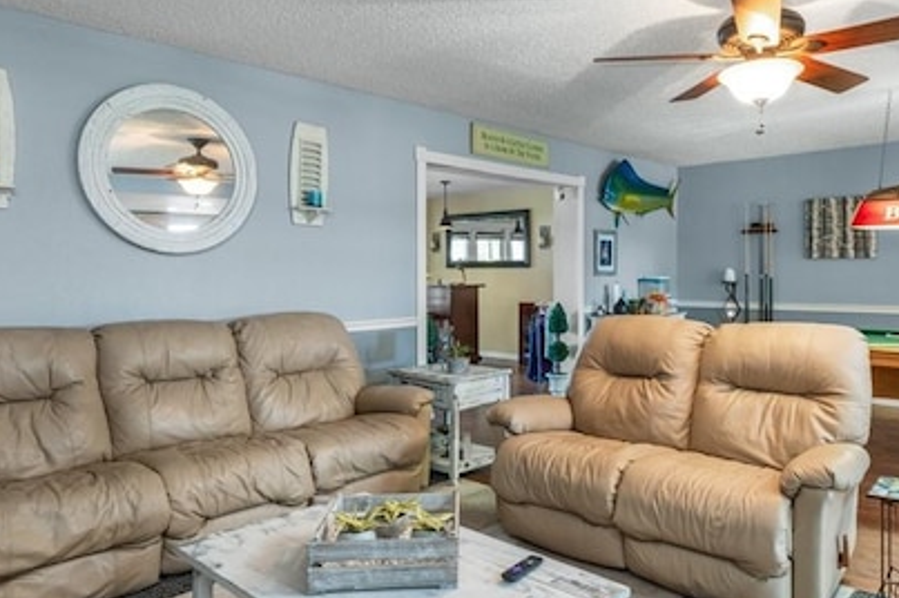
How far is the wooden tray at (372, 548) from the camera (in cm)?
172.0
